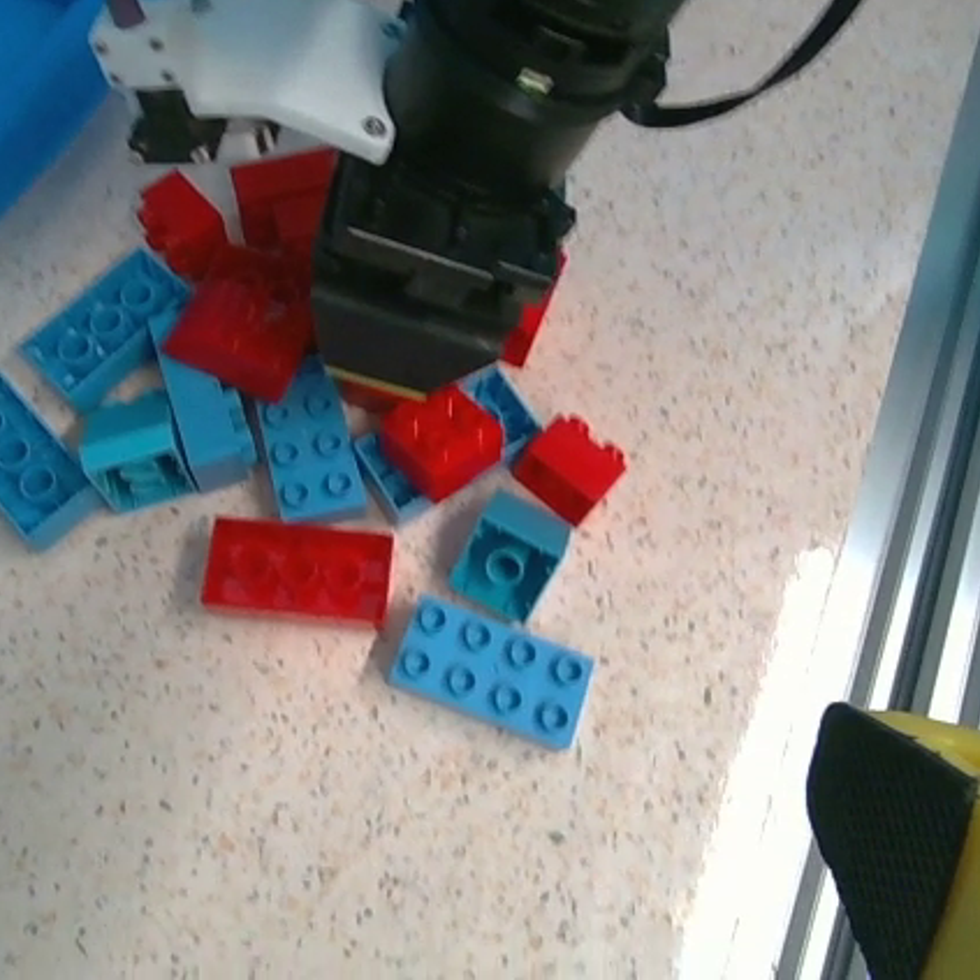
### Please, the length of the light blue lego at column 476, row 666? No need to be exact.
64 mm

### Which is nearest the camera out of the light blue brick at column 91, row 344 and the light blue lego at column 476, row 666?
The light blue lego

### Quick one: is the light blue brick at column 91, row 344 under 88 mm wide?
Yes

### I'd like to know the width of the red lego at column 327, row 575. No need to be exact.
31 mm

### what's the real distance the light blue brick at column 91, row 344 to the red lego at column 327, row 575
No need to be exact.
131 mm

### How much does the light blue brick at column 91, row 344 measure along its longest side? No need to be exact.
65 mm

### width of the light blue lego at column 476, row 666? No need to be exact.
32 mm

